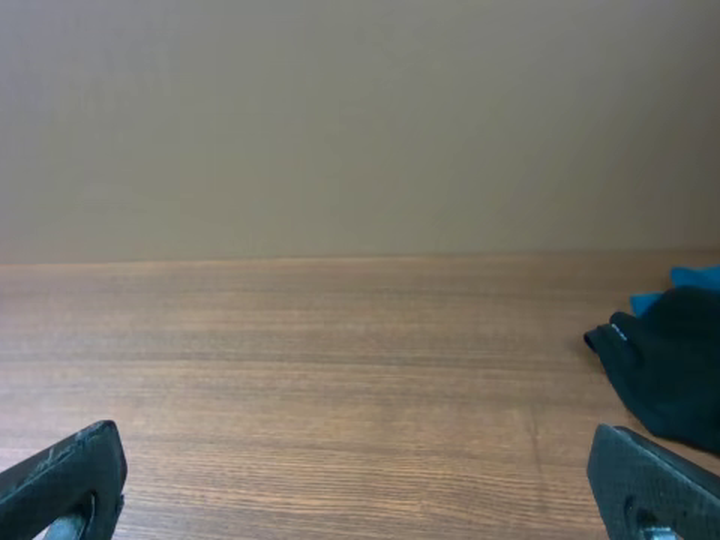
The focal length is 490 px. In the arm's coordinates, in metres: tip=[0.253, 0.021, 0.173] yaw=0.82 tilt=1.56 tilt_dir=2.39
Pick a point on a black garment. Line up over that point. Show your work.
Black garment: pixel (707, 377)
Spot straight below the gripper: below the image
Error right in the image ≈ 0.239 m
Error up in the image ≈ 0.219 m
Image right, in the arm's axes = (cos(yaw), sin(yaw)) = (cos(0.82), sin(0.82)) = (0.682, 0.731)
Image up, in the arm's axes = (-sin(yaw), cos(yaw)) = (-0.731, 0.682)
Move = error right · image right + error up · image up = 0.239 · (0.682, 0.731) + 0.219 · (-0.731, 0.682) = (0.003, 0.324) m
New position = tip + move = (0.253, 0.021) + (0.003, 0.324) = (0.256, 0.345) m
Distance to move = √(0.003² + 0.324²) = 0.324 m
Already lined up (within 0.02 m)? 0.324 ≥ 0.02, so no
